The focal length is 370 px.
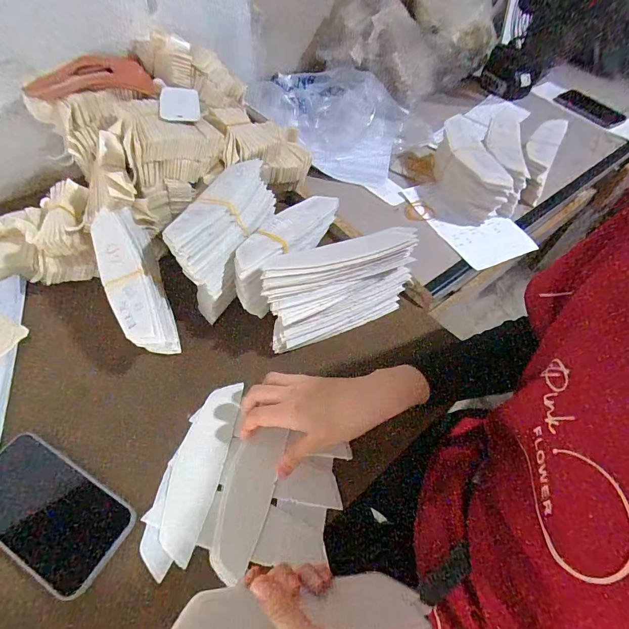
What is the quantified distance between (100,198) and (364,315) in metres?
0.377

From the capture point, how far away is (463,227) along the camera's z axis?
61.5 centimetres

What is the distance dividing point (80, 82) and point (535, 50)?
0.907 metres

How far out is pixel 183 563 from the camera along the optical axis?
0.335 meters

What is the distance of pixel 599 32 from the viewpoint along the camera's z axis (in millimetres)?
830

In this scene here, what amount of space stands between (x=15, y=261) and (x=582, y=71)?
123.6cm

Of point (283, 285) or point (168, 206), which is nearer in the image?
point (283, 285)

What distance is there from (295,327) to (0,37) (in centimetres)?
55.6

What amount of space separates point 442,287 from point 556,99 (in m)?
0.696

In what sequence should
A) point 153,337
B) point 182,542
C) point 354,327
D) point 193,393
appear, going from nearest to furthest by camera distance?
point 182,542 → point 153,337 → point 193,393 → point 354,327

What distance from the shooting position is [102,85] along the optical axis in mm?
505

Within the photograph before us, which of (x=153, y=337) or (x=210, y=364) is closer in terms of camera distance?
(x=153, y=337)

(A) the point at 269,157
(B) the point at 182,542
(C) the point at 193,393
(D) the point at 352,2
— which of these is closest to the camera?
(B) the point at 182,542

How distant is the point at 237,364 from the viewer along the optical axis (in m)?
0.473

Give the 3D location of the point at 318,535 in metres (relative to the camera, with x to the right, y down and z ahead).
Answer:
(0.004, 0.209, 0.350)

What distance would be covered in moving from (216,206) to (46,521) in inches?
14.75

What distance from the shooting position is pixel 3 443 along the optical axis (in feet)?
1.269

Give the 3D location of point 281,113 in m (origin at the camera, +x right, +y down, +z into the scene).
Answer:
(-0.065, -0.393, 0.724)

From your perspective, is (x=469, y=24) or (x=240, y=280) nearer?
(x=240, y=280)

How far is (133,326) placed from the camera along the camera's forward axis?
42.0 centimetres

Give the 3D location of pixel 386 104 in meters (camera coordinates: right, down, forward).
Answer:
(0.147, -0.428, 0.755)

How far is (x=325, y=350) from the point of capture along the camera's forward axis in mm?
490

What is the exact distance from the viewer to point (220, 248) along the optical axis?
0.468 meters
